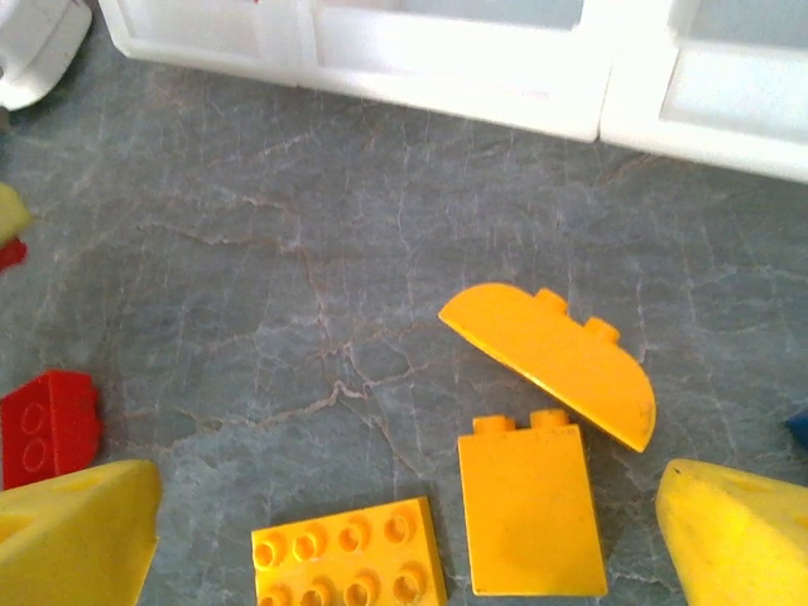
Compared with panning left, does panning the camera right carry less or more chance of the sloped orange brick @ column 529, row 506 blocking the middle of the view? more
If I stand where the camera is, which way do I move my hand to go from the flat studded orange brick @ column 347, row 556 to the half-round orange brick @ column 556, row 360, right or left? right
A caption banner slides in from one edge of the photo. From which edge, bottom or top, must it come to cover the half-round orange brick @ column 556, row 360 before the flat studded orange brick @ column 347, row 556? top
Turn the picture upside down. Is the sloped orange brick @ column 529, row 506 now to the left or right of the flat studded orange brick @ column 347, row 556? left
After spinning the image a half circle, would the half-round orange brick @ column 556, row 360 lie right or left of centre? left
